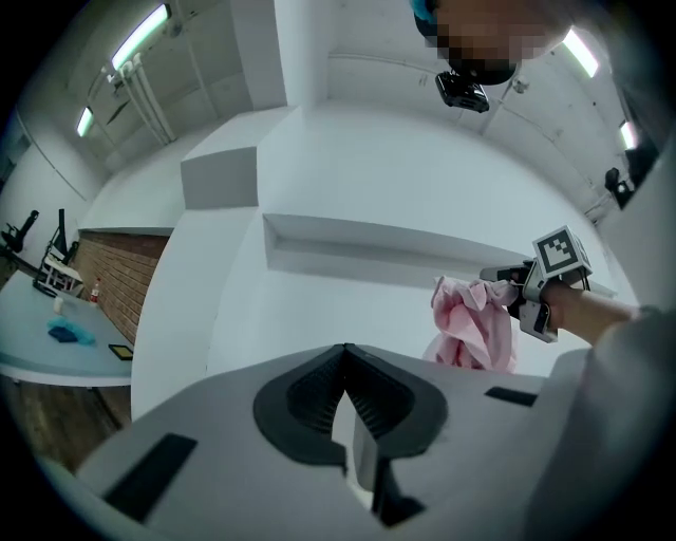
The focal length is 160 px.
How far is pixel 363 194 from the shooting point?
53.8 centimetres

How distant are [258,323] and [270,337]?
0.069 m

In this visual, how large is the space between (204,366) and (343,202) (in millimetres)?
632

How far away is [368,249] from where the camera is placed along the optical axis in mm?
634

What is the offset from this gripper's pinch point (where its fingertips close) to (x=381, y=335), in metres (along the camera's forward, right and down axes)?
(0.400, 0.135, 0.177)

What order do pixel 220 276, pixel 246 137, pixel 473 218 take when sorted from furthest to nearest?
pixel 473 218 → pixel 246 137 → pixel 220 276

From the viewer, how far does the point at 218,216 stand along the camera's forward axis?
476 mm

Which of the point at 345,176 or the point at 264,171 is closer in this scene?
the point at 264,171

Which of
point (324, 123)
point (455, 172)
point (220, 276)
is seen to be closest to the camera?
point (220, 276)

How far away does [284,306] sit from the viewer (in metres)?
0.543

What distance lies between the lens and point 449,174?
24.41 inches

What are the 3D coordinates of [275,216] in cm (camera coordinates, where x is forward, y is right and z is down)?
(51.6, -22.4, -18.1)

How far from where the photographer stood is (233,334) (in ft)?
1.331

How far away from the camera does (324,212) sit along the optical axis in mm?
504

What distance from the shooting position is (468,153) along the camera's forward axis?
2.460 feet

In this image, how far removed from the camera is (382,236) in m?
0.551

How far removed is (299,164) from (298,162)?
2.2cm

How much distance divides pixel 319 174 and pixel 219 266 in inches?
19.40

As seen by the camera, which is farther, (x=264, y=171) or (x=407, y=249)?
(x=407, y=249)

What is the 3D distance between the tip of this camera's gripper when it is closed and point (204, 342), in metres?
0.430

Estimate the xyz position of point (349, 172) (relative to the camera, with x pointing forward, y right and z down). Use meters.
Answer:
(0.589, 0.037, -0.387)

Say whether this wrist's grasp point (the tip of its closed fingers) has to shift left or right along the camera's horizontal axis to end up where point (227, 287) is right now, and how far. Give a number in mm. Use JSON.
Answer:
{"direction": "left", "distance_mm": 313}

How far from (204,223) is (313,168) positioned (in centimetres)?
47.8

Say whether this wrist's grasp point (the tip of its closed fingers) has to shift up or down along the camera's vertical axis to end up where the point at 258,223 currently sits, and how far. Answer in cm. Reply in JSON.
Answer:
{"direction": "up", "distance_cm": 20.4}

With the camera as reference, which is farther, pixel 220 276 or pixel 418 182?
pixel 418 182

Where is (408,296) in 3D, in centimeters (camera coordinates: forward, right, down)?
(56.3, 25.5, 10.6)

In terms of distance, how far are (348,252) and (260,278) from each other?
350 mm
